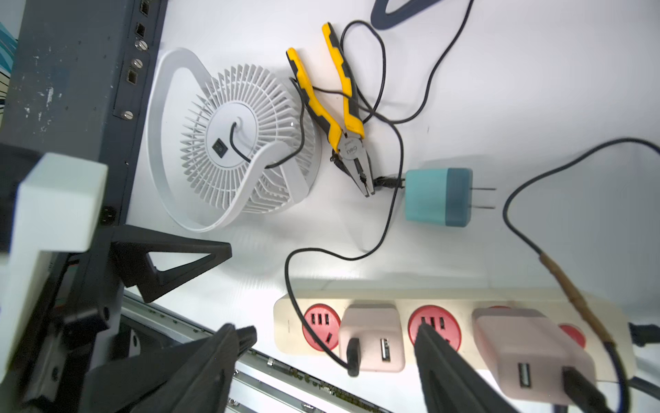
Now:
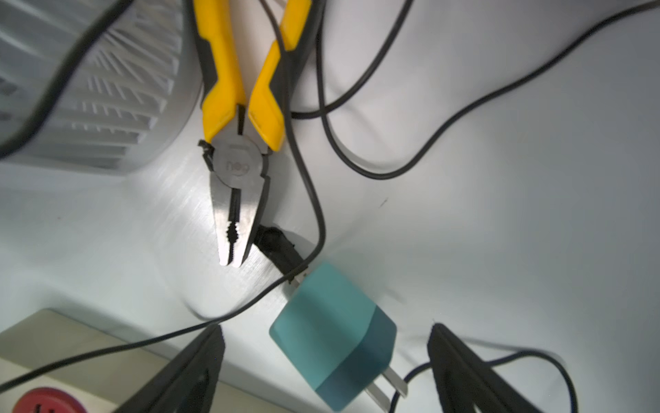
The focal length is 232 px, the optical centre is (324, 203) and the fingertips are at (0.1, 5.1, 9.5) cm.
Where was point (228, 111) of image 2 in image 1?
[339, 132]
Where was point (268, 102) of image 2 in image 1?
[352, 118]
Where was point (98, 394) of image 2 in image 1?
[339, 298]
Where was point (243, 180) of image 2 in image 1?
[356, 153]
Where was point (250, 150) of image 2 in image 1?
[353, 140]
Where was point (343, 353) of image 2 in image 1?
[443, 198]
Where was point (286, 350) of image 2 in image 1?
[417, 218]
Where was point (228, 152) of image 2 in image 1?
[345, 147]
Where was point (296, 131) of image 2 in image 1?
[367, 128]
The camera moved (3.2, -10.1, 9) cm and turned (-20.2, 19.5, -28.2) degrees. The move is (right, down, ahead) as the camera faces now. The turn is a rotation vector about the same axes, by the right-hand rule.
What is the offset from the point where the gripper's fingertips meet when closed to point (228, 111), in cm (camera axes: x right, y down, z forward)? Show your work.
Same point in image 1: (339, 132)
Lens distortion: small
Corrected for the turn = (339, 132) rotated by (20.2, -19.5, 28.2) degrees = (318, 28)
Parallax in x = 318 - 228 = 90 px
Pixels from centre = 318 - 324 = -6 px
Depth = (focal length * move right - pixels from centre * move ahead) / parallax = (232 * 3.2 - (-6) * 9) / 90 = (742.4 - (-54)) / 90 = 796.4 / 90 = 8.8 cm
Right of the camera ≈ -3.7 cm
Down from the camera ≈ -3.3 cm
Offset = (right, down, depth) - fingertips = (-3.7, -3.3, 8.8) - (0.1, 5.1, 9.5) = (-3.8, -8.4, -0.7) cm
Would closing now pinch that exact spot? no
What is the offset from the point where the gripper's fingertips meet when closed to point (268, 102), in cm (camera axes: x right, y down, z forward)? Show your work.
Same point in image 1: (352, 118)
Lens distortion: small
Corrected for the turn = (352, 118) rotated by (20.2, -19.5, 28.2) degrees = (340, 22)
Parallax in y = 22 - 102 = -80 px
Pixels from centre = 22 - 203 = -181 px
Depth = (focal length * move down - pixels from centre * move ahead) / parallax = (232 * (-10.1) - (-181) * 9) / (-80) = (-2343.2 - (-1629)) / (-80) = -714.2 / (-80) = 8.9 cm
Right of the camera ≈ -2.2 cm
Down from the camera ≈ -3.6 cm
Offset = (right, down, depth) - fingertips = (-2.2, -3.6, 8.9) - (0.1, 5.1, 9.5) = (-2.3, -8.7, -0.6) cm
Would closing now pinch that exact spot? no
